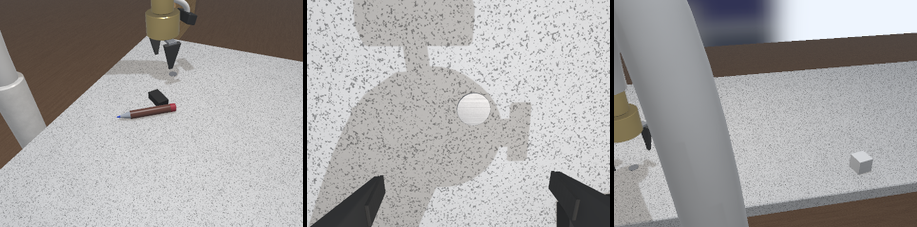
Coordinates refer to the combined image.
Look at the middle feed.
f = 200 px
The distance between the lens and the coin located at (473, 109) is 134 millimetres.
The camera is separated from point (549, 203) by 162 millimetres.
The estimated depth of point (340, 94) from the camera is 126 millimetres.
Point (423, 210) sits 154 millimetres from the camera.
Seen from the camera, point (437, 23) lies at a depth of 120 millimetres.
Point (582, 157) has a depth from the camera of 153 millimetres.
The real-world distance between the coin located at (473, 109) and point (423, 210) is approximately 88 millimetres.
